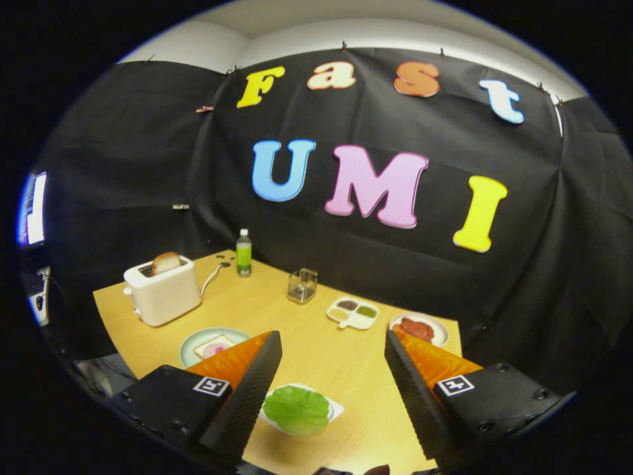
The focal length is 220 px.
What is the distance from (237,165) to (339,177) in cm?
57.3

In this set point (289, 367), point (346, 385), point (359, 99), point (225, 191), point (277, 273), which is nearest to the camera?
point (346, 385)

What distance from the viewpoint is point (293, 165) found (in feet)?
2.845

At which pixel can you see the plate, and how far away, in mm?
(194, 340), 412 mm

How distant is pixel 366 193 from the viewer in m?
0.756

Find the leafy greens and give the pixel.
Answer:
(297, 409)

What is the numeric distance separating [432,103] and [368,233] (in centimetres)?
64.0

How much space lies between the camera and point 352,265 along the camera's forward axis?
84.5 centimetres

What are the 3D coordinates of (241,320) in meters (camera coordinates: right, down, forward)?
(-0.231, 0.278, 0.574)

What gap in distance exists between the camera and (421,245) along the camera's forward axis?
705mm

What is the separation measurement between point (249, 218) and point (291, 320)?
648 millimetres

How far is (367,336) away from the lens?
0.541 m

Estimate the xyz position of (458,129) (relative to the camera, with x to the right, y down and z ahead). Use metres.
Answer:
(0.481, -0.448, 0.544)

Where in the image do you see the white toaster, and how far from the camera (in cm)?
(163,295), 45.4 cm

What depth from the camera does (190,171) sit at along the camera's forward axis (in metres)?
1.124

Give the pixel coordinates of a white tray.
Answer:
(335,410)

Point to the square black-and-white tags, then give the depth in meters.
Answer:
[211, 386], 0.060 meters

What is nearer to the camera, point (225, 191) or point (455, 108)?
point (455, 108)

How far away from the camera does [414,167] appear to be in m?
0.654

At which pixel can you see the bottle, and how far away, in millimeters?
(244, 253), 842 millimeters

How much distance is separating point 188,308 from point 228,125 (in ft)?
3.535

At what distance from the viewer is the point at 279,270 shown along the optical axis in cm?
102.5

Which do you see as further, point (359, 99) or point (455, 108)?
point (359, 99)
